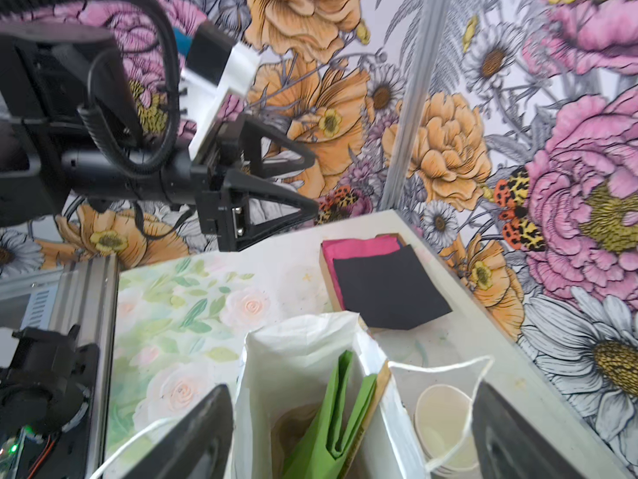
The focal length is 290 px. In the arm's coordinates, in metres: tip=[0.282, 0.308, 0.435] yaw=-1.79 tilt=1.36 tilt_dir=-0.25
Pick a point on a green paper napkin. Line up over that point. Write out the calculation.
Green paper napkin: pixel (315, 460)
Spot straight below the gripper: below the picture
Offset right in the picture ≈ -0.002 m
Offset up in the picture ≈ 0.041 m
Picture right, in the arm's axes = (cos(yaw), sin(yaw)) = (cos(-1.79), sin(-1.79)) = (-0.217, -0.976)
Picture up, in the arm's axes = (-sin(yaw), cos(yaw)) = (0.976, -0.217)
Move = offset right × picture right + offset up × picture up = -0.002 × (-0.217, -0.976) + 0.041 × (0.976, -0.217) = (0.040, -0.007) m
Target = tip + move = (0.282, 0.308) + (0.040, -0.007) = (0.322, 0.301) m
Distance to move = √(0.040² + (-0.007)²) = 0.041 m
Lined up before moving (within 0.02 m)? 0.041 ≥ 0.02, so no
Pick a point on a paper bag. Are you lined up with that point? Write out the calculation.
Paper bag: pixel (292, 352)
Spot straight below the gripper: below the picture
Offset right in the picture ≈ -0.035 m
Offset up in the picture ≈ 0.133 m
Picture right, in the arm's axes = (cos(yaw), sin(yaw)) = (cos(-1.79), sin(-1.79)) = (-0.217, -0.976)
Picture up, in the arm's axes = (-sin(yaw), cos(yaw)) = (0.976, -0.217)
Move = offset right × picture right + offset up × picture up = -0.035 × (-0.217, -0.976) + 0.133 × (0.976, -0.217) = (0.137, 0.005) m
Target = tip + move = (0.282, 0.308) + (0.137, 0.005) = (0.419, 0.313) m
Distance to move = √(0.137² + 0.005²) = 0.137 m
Lined up (within 0.02 m)? 0.137 ≥ 0.02, so no
